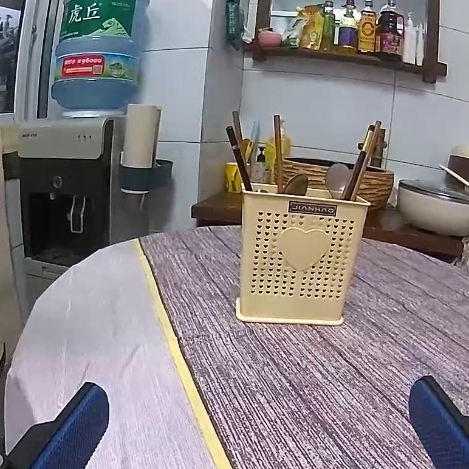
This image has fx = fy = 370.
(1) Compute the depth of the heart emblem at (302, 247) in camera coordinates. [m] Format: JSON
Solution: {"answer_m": 0.409}
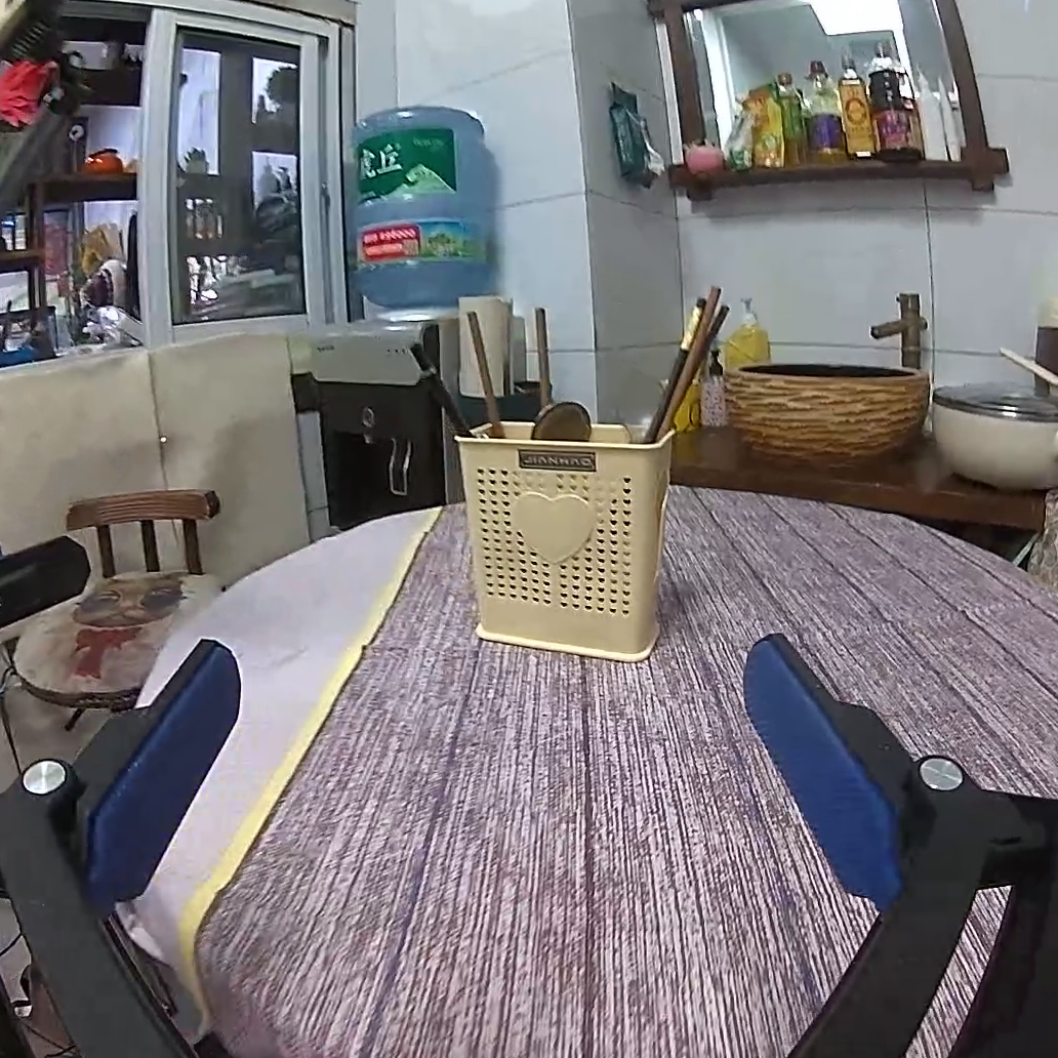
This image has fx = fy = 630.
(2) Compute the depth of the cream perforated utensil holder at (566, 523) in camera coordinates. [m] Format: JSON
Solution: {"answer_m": 0.413}
